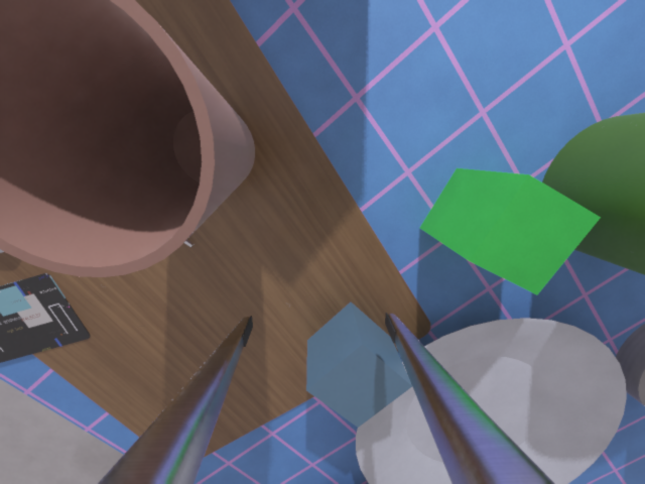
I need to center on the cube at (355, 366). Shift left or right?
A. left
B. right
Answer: B
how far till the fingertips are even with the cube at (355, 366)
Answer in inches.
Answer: 0.5 inches.
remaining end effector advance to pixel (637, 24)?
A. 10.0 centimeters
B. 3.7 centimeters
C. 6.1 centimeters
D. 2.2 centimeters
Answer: C
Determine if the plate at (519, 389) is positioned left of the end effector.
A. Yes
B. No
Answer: B
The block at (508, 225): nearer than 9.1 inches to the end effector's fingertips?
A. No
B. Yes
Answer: B
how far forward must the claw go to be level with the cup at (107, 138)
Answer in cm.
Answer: 0.6 centimeters.
